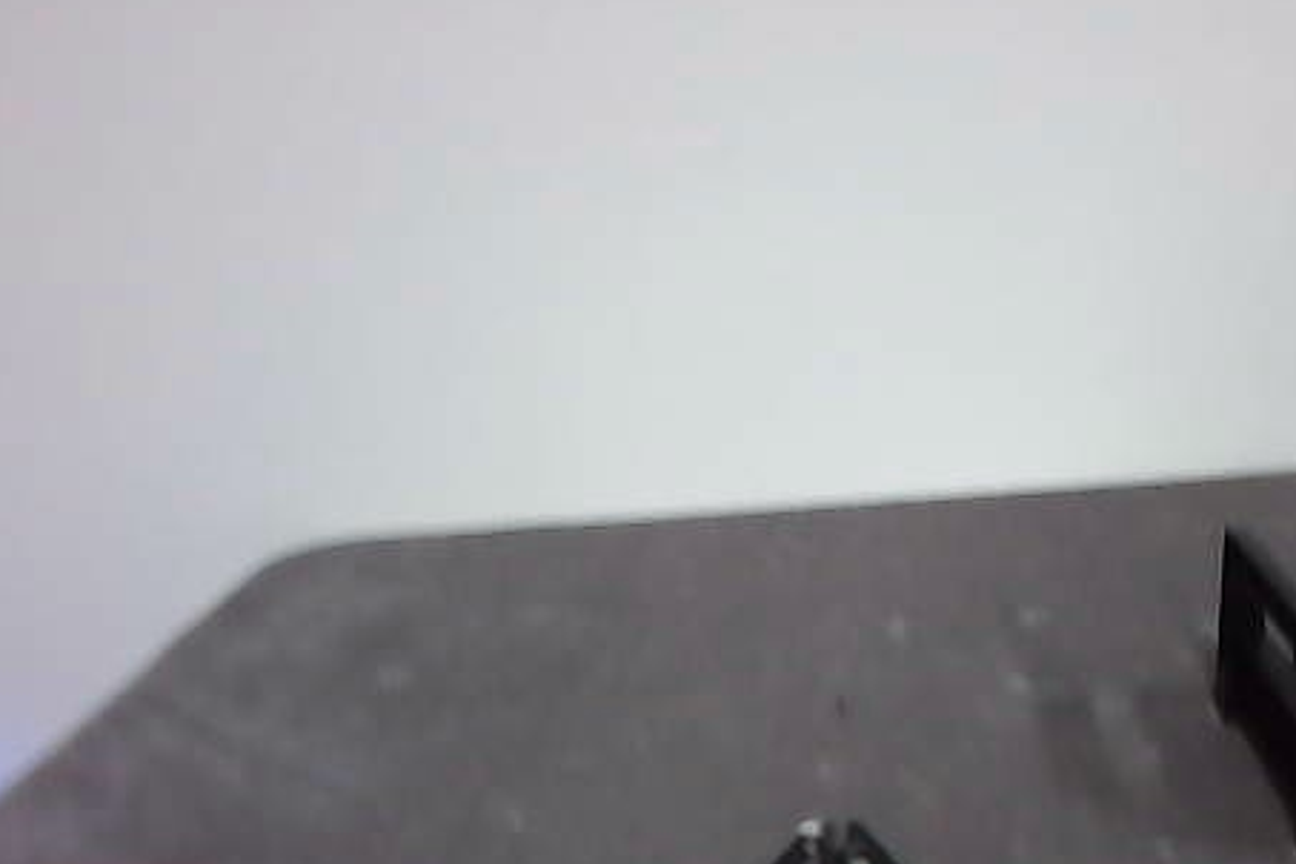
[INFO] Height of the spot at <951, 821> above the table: 0.0 centimeters.
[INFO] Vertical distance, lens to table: 25.6 centimeters.
